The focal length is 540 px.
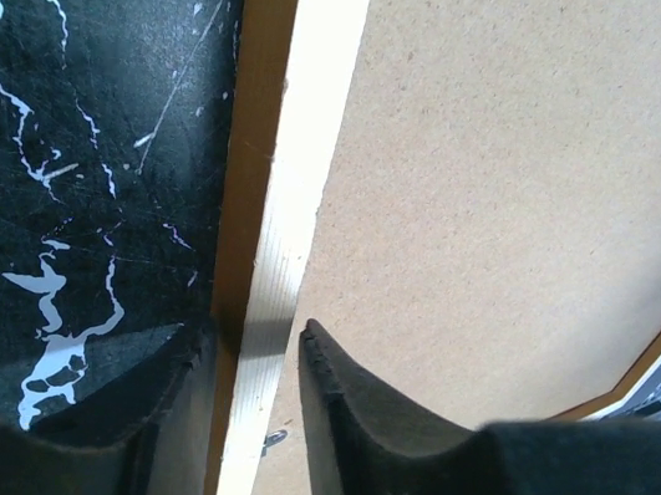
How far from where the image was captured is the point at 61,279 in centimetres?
11.9

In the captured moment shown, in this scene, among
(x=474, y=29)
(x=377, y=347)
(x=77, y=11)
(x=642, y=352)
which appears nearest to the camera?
(x=77, y=11)

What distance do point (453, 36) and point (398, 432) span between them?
0.09m

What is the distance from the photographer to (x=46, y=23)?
8.8 centimetres

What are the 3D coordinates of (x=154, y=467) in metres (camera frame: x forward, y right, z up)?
(0.060, -0.021, -0.026)

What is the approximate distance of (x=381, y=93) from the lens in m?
0.12

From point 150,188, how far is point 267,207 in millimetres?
27

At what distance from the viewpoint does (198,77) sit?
10.9 cm

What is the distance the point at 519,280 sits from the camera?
21.9 centimetres

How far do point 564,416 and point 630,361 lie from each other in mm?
57

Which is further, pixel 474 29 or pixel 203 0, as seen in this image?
pixel 474 29

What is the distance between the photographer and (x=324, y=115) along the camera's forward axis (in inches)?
4.36

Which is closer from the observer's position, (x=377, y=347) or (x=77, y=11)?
(x=77, y=11)

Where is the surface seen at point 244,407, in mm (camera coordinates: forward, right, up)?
(156, -25, -47)

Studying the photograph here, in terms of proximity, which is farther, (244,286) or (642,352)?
(642,352)

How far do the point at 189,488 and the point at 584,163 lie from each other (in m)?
0.16

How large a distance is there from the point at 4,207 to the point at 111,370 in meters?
0.06

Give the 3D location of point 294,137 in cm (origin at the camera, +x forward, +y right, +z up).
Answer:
(11.0, -0.8, 2.2)

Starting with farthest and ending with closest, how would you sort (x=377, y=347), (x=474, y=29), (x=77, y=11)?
1. (x=377, y=347)
2. (x=474, y=29)
3. (x=77, y=11)

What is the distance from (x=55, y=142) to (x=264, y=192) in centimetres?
4.3

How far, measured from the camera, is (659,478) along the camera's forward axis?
0.111 feet

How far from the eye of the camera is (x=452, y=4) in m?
0.12

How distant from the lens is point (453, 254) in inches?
7.19
